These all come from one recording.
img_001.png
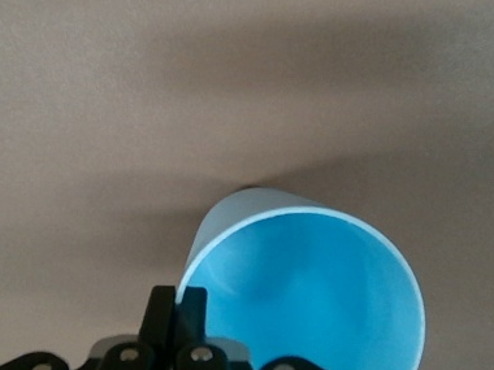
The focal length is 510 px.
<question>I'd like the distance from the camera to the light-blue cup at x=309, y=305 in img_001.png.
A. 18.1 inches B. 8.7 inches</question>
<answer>B</answer>
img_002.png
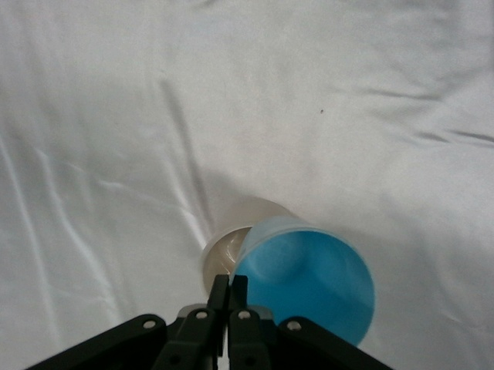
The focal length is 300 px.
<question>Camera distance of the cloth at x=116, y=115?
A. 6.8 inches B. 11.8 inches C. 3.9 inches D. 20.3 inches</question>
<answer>B</answer>
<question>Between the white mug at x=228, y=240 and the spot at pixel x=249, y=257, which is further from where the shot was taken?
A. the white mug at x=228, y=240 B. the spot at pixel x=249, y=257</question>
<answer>A</answer>
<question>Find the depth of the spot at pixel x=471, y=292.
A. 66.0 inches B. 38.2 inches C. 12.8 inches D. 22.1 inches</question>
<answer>C</answer>
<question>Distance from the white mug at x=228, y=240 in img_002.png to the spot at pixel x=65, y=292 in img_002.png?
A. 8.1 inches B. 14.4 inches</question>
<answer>A</answer>
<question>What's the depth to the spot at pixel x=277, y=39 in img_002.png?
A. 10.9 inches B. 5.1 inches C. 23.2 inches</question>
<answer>A</answer>
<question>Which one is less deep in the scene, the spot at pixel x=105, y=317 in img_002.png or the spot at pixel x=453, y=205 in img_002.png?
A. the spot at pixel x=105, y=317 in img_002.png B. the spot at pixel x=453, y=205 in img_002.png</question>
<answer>B</answer>
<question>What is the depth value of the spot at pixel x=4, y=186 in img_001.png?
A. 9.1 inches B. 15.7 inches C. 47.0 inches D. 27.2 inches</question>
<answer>A</answer>
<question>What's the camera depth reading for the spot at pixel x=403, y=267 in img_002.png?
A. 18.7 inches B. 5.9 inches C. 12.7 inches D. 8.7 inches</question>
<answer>C</answer>
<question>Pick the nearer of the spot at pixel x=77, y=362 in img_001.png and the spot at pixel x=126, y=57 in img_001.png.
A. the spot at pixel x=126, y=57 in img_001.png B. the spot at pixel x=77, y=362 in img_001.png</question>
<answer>A</answer>
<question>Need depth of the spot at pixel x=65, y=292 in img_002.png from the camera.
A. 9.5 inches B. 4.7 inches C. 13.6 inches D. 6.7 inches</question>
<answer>C</answer>
